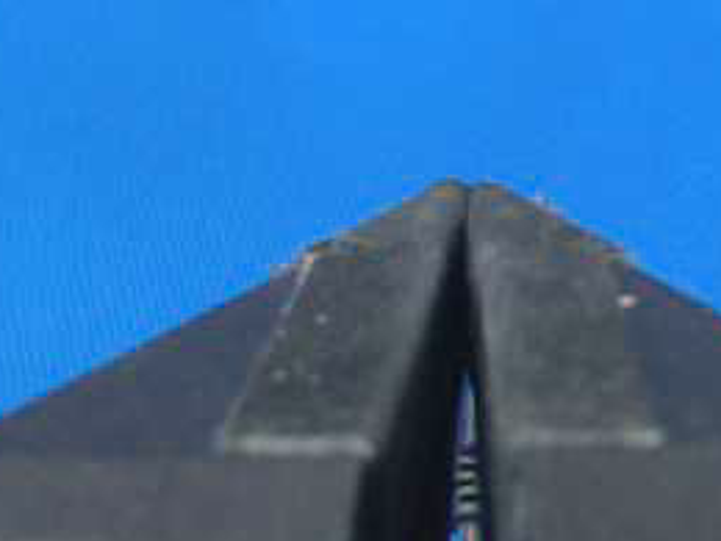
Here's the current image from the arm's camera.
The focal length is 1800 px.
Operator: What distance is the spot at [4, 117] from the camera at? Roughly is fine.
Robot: 29cm
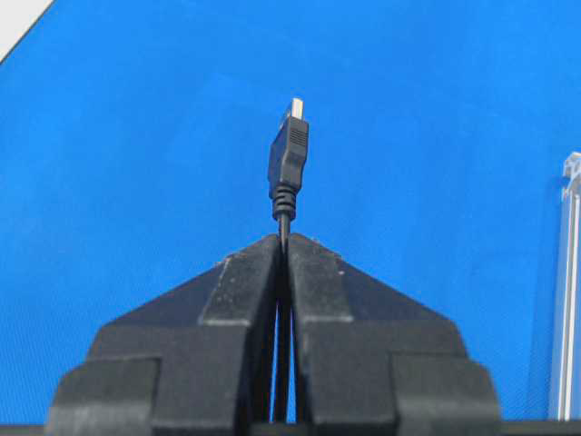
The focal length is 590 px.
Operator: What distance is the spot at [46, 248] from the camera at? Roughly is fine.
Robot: 27cm
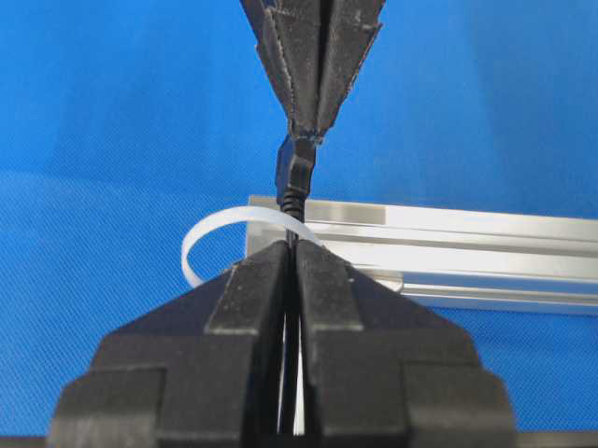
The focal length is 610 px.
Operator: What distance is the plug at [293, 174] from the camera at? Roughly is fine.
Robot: 15cm
